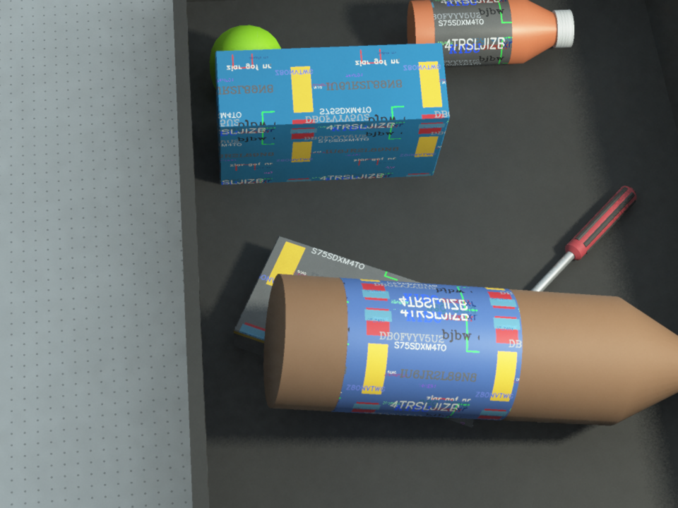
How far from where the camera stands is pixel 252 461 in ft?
3.748

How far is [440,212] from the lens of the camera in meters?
1.267

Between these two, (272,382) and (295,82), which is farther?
(295,82)

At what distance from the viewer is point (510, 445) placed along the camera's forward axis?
1158mm

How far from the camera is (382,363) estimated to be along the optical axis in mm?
1062

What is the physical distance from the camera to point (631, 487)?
3.752ft

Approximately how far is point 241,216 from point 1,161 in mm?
192

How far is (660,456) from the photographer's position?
1158 mm

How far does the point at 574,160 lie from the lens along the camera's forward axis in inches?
51.16

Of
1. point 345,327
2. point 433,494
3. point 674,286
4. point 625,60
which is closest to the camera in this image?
point 345,327

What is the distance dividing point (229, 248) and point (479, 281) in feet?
0.610

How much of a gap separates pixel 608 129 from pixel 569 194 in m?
0.074

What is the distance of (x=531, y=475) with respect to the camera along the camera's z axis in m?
1.145

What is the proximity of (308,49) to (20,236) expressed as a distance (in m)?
0.257

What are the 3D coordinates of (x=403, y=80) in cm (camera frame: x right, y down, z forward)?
(4.6, -12.4, 119.6)

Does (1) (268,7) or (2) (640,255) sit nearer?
(2) (640,255)

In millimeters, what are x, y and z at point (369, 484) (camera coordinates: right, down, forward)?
(21, 157, 1137)
